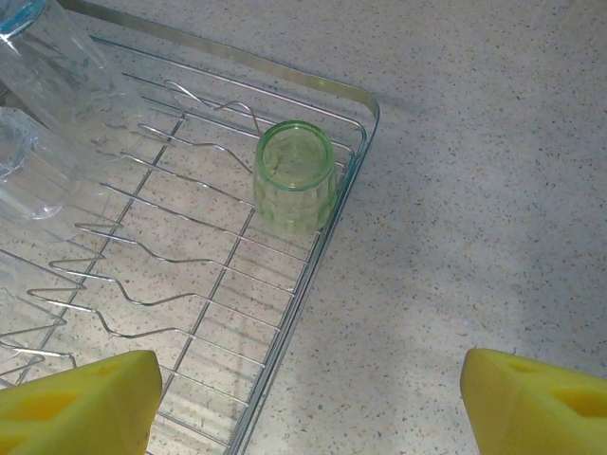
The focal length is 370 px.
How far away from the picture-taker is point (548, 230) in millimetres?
347

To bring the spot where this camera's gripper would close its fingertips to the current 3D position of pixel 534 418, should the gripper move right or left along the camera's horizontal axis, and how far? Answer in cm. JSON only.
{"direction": "right", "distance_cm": 3.9}

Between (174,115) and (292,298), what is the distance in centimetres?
24.4

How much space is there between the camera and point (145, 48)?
0.438 m

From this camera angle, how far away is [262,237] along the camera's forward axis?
13.82 inches

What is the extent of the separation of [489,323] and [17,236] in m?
0.447

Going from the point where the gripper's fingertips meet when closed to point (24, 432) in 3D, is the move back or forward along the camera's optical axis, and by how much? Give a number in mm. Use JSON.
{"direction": "back", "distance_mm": 35}

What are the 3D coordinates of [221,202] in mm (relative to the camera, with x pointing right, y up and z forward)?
(-82, 28, 365)

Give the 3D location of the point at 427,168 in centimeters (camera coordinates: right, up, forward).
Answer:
(12.3, 6.4, 37.3)

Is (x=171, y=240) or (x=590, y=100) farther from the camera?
(x=590, y=100)

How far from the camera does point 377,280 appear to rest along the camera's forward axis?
334mm

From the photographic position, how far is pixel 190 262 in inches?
13.54

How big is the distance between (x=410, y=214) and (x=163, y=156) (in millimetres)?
257

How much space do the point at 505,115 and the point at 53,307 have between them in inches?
19.11

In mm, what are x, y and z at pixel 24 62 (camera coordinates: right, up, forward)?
(-190, 114, 248)

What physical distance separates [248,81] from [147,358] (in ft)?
1.267

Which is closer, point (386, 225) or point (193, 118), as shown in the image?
point (386, 225)

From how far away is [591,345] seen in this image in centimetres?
31.0

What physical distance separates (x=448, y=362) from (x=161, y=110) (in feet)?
1.249

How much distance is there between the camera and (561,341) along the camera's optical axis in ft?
1.024

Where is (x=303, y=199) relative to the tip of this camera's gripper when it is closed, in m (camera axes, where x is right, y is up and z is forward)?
(-0.002, 0.057, 0.173)

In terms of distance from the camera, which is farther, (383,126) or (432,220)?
(383,126)

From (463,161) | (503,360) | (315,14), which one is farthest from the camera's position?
(315,14)

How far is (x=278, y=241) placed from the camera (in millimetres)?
349

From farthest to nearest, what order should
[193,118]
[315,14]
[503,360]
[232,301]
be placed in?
[315,14] > [193,118] > [232,301] > [503,360]

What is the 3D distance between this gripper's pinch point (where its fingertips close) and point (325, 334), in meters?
0.233

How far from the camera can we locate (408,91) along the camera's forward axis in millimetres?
407
